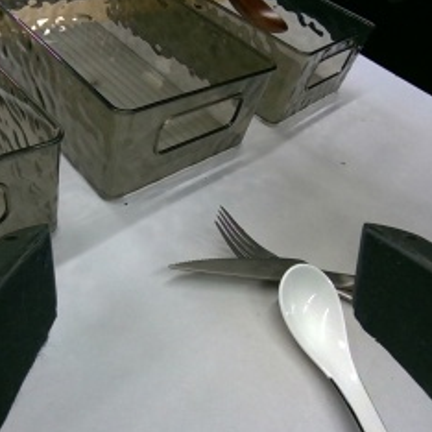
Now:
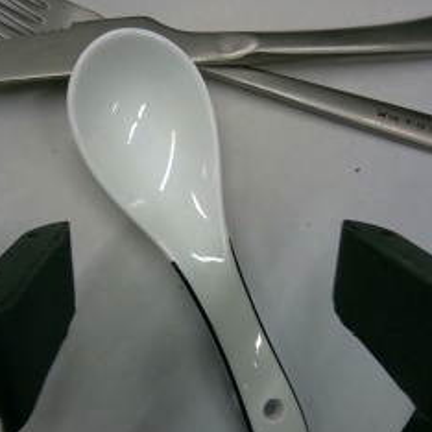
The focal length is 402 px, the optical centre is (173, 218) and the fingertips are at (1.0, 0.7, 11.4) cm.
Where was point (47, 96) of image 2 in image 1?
[253, 287]
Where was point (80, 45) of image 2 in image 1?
[276, 267]
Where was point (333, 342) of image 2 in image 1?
out of view
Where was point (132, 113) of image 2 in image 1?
[305, 301]
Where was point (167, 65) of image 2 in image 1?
[322, 283]
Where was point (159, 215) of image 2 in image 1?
[320, 352]
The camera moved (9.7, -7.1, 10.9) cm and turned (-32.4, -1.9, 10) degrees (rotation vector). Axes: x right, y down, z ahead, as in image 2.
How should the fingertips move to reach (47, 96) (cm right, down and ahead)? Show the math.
Match in image 1: (253, 287)
Lens distortion: small
Corrected for the turn = (253, 287) rotated by (32.4, 1.9, -10) degrees = (264, 33)
Disparity in x = 264 − 47 = 217 px
Pixels from centre = 264 − 173 = 91 px
Depth = (focal length × move right − pixels from centre × move ahead) / disparity = (402 × 9.7 − 91 × 10.9) / 217 = (3899.4 − 991.9) / 217 = 2907.5 / 217 = 13.4 cm
Right of the camera = (x − centre x) × depth / focal length = (47 − 173) × 13.4 / 402 = -4.2 cm
Down from the camera = (y − centre y) × depth / focal length = (96 − 218) × 13.4 / 402 = -4.1 cm
From the fingertips = (right, down, depth) − fingertips = (-4.2, -4.1, 13.4) − (1.0, 0.7, 11.4) = (-5.2, -4.8, 2.0) cm
Is that point where the fingertips would close? no
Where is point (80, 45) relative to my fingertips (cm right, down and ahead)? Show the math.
Match in image 1: (276, 267)
Lens distortion: small
Corrected for the turn = (276, 267) rotated by (32.4, 1.9, -10) degrees = (289, 3)
Disparity in x = 289 − 80 = 209 px
Pixels from centre = 289 − 173 = 116 px
Depth = (focal length × move right − pixels from centre × move ahead) / disparity = (402 × 9.7 − 116 × 10.9) / 209 = (3899.4 − 1264.4) / 209 = 2635 / 209 = 12.6 cm
Right of the camera = (x − centre x) × depth / focal length = (80 − 173) × 12.6 / 402 = -2.9 cm
Down from the camera = (y − centre y) × depth / focal length = (45 − 218) × 12.6 / 402 = -5.4 cm
From the fingertips = (right, down, depth) − fingertips = (-2.9, -5.4, 12.6) − (1.0, 0.7, 11.4) = (-3.9, -6.1, 1.2) cm
Is that point where the fingertips would close? no
